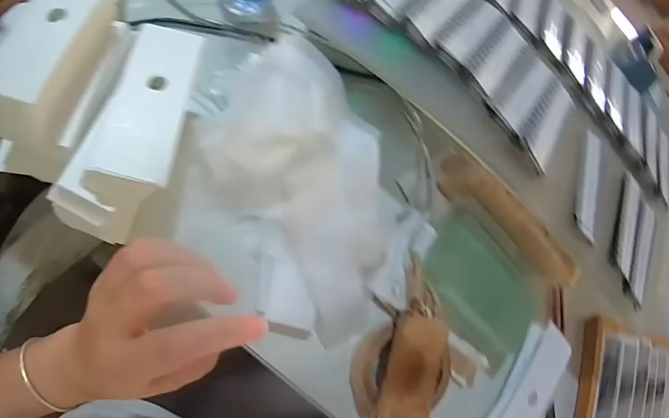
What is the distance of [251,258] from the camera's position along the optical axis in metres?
0.403

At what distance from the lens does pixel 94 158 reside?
0.309 metres

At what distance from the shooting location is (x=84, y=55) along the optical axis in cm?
32.7

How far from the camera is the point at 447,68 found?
1.409 feet

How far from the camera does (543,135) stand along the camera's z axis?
0.422 metres

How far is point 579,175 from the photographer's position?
1.453 ft

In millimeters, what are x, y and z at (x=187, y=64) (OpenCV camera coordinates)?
(-116, -122, 348)

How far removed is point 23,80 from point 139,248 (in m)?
0.182

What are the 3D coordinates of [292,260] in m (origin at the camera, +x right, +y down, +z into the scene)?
(-0.037, 0.045, 0.398)

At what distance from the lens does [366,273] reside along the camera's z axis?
1.379 feet

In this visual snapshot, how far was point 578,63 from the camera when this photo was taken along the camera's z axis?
0.508m

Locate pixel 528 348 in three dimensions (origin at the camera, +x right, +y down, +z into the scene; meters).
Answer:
(0.233, 0.151, 0.470)

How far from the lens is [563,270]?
0.469 meters

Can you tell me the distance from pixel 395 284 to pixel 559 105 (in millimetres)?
275
